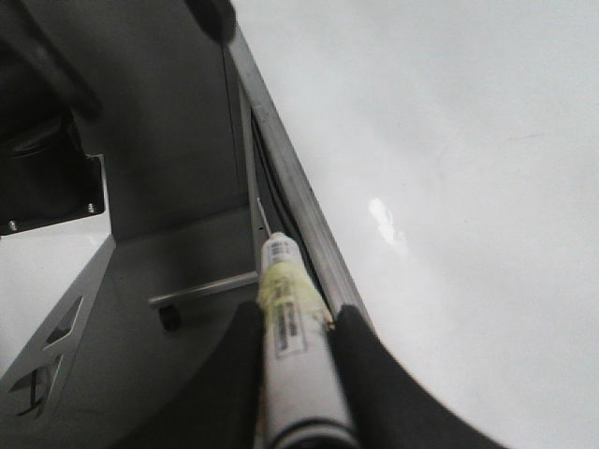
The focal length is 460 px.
Say which is more distant from the camera: the spot at pixel column 561, row 275 or the spot at pixel column 515, row 130. Answer: The spot at pixel column 515, row 130 sits farther back.
Tell me how far into the scene the spot at pixel column 45, row 194 sits, measured from the camera. Answer: Roughly 15.2 inches.
Compared with the spot at pixel column 178, row 320, is the spot at pixel column 293, row 323 closer to the camera? Yes or no? Answer: yes
For this image, determine the depth of the spot at pixel column 248, row 49. Answer: 14.6 inches from the camera.
Tell me the distance from the camera to the spot at pixel column 73, row 113. Answer: Around 15.0 inches.
